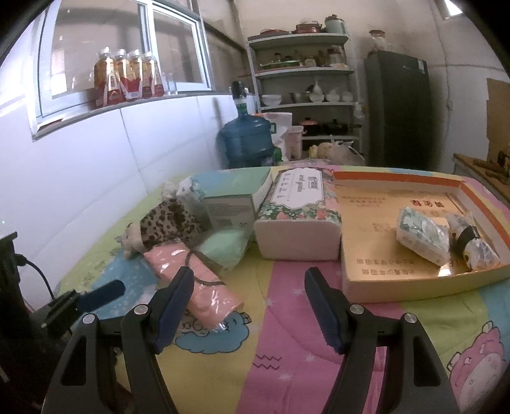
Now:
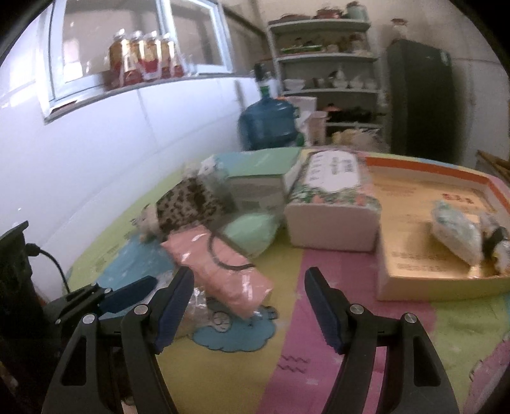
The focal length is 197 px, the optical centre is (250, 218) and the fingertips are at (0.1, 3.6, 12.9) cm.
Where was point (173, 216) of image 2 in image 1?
[155, 233]
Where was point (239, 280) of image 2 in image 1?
[209, 294]
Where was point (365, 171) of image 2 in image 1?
[329, 186]
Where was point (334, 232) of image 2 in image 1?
[300, 245]
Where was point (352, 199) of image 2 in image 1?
[314, 214]
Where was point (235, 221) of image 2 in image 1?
[210, 239]
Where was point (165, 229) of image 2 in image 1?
[148, 245]
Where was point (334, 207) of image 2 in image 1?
[297, 222]
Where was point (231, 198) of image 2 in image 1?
[206, 217]
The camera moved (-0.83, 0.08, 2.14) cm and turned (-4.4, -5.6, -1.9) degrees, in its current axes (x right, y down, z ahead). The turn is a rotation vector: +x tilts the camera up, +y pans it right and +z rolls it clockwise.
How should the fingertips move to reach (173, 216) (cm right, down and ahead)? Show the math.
Match in image 1: (155, 233)
Lens distortion: small
Corrected for the turn = (155, 233) rotated by (4.4, 5.6, 1.9) degrees = (178, 215)
Disparity in x = 178 − 173 = 5 px, too small to triangulate
Depth by eye ≈ 17.4 cm
Right of the camera ≈ -7.2 cm
Down from the camera ≈ -0.2 cm
From the fingertips = (right, down, depth) − fingertips = (-7.2, -0.2, 17.4) − (0.1, 3.6, 12.9) = (-7.3, -3.8, 4.5) cm
If I closed now, would that point be between the fingertips? no
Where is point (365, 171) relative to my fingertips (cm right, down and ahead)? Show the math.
Match in image 1: (329, 186)
Lens distortion: too large to triangulate
Depth by eye ≈ 18.1 cm
Right of the camera ≈ 12.2 cm
Down from the camera ≈ -5.0 cm
From the fingertips = (right, down, depth) − fingertips = (12.2, -5.0, 18.1) − (0.1, 3.6, 12.9) = (12.1, -8.6, 5.2) cm
If I closed now, would that point be between the fingertips? no
